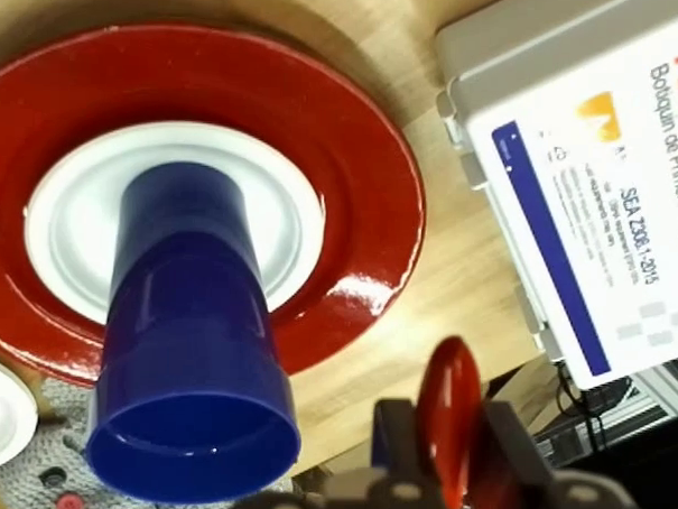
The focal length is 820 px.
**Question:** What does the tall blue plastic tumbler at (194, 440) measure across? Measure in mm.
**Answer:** 73 mm

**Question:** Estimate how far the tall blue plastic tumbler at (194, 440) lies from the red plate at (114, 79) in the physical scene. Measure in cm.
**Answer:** 16.3 cm

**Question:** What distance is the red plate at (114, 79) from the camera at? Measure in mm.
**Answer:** 347 mm

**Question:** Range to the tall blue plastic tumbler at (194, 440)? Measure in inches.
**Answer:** 15.1 in

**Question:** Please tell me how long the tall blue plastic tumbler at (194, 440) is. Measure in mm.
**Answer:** 158 mm

